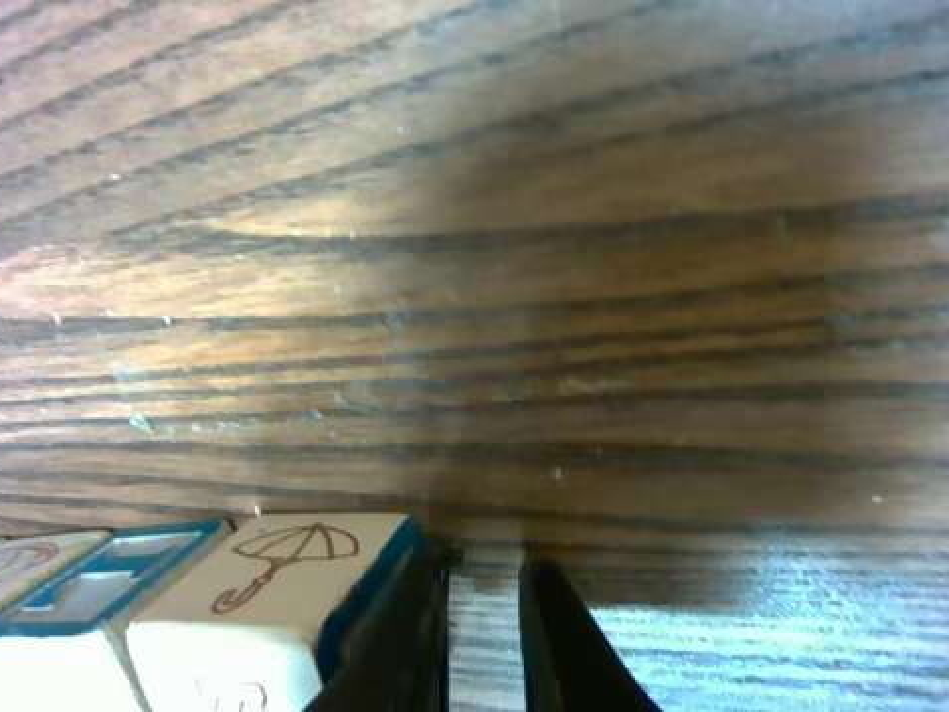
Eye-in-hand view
How far must I translate sideways so my jaws align with the numbered cube seen at column 238, row 641?
Roughly 3.3 centimetres left.
